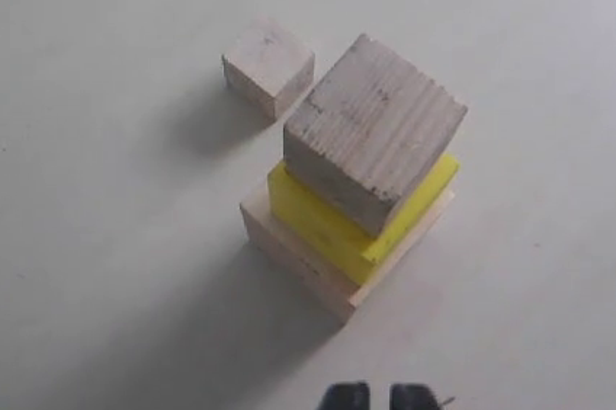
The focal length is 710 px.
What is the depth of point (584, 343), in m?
0.443
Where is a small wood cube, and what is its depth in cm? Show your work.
Position in the image: (268, 67)
Edges: (243, 95), (296, 37)
Size in pixels = √((296 − 243)² + (95 − 37)²) = 79 px
True size ≈ 4.8 cm
Depth = focal length × true size / size in pixels = 710 × 4.8 / 79 = 43.1 cm
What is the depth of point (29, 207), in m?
0.425
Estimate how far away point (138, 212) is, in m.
0.431
